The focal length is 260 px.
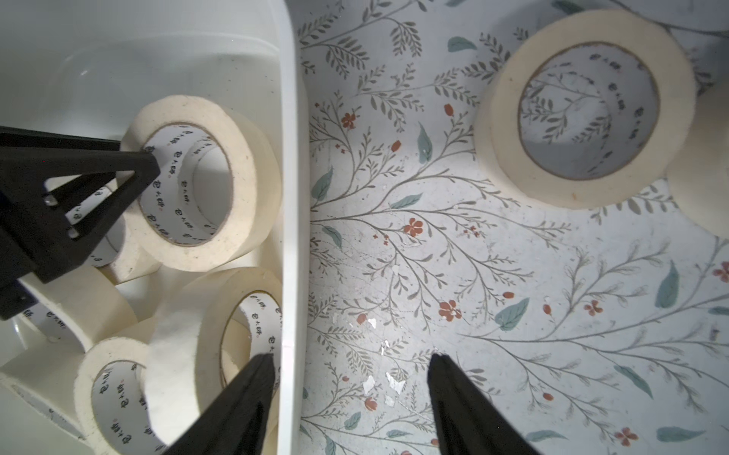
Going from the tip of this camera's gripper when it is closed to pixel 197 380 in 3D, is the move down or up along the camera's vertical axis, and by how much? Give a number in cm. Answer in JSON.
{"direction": "down", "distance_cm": 3.0}

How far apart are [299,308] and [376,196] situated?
117mm

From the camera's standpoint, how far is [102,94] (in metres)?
0.277

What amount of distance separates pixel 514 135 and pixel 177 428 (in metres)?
0.268

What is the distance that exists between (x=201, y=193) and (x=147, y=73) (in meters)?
0.130

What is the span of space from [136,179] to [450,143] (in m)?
0.248

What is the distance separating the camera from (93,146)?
191 millimetres

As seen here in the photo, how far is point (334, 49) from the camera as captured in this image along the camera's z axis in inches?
9.03

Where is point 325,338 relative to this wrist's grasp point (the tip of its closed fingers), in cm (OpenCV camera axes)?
(-2.8, 5.5, 15.8)

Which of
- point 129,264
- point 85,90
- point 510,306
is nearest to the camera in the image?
point 510,306

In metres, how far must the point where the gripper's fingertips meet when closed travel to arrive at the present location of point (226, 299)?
0.114

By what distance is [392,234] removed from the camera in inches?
9.16

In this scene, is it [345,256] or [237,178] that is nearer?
[237,178]

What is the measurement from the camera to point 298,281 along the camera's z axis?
15.4 cm

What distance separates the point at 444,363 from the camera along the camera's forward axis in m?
0.086

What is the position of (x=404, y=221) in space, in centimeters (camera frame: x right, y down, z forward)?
(4.5, -0.2, 23.0)

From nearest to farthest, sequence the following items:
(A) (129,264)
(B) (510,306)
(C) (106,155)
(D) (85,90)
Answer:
(C) (106,155)
(B) (510,306)
(A) (129,264)
(D) (85,90)

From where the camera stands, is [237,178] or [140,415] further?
[140,415]

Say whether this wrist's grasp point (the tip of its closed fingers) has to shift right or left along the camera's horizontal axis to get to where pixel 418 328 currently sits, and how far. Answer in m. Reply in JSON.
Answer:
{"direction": "right", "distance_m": 0.060}

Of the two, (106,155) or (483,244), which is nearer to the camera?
(106,155)

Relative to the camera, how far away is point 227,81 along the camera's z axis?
249 millimetres

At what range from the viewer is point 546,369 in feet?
0.713

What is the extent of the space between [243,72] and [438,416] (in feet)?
0.940

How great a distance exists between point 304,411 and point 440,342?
15.6 centimetres

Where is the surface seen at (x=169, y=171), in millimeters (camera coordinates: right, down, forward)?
(-162, -43, 226)

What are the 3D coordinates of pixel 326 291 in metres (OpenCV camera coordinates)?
(-0.026, 0.062, 0.249)

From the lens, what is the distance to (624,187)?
6.58 inches
